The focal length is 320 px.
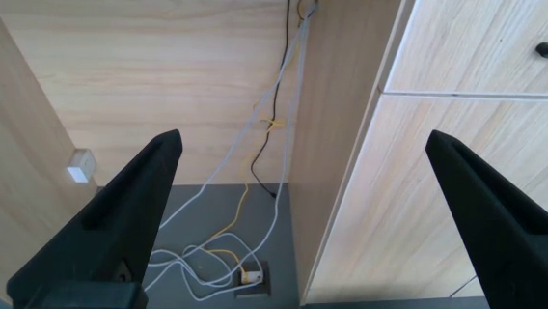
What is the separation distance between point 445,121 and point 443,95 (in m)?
0.05

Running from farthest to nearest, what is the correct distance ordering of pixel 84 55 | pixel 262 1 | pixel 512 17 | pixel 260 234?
1. pixel 260 234
2. pixel 84 55
3. pixel 262 1
4. pixel 512 17

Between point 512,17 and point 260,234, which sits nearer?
point 512,17

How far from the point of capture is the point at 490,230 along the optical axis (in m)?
0.09

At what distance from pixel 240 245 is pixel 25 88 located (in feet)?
2.41

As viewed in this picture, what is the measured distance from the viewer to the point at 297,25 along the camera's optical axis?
0.79 m

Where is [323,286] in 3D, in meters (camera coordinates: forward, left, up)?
(0.793, -0.123, -0.323)

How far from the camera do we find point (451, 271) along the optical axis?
0.77m

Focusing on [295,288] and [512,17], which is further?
[295,288]

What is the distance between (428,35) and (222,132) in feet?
2.59

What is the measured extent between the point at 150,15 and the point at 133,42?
88 millimetres

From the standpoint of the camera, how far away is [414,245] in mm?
663

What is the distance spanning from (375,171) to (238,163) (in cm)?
72.2

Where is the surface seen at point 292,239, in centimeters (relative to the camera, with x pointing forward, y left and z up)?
(108.7, -6.5, -28.8)

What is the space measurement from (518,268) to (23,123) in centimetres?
101.8

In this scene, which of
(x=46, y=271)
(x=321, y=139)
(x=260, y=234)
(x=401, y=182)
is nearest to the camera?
(x=46, y=271)

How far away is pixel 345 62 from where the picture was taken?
19.46 inches

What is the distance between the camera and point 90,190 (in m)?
1.13

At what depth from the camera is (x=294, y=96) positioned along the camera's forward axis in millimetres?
938

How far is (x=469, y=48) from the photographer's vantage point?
0.34 m

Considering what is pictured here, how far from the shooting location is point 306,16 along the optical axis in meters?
0.75

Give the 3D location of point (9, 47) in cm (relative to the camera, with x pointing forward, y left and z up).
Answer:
(79.1, 62.4, 25.3)

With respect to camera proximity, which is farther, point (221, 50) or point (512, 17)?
point (221, 50)
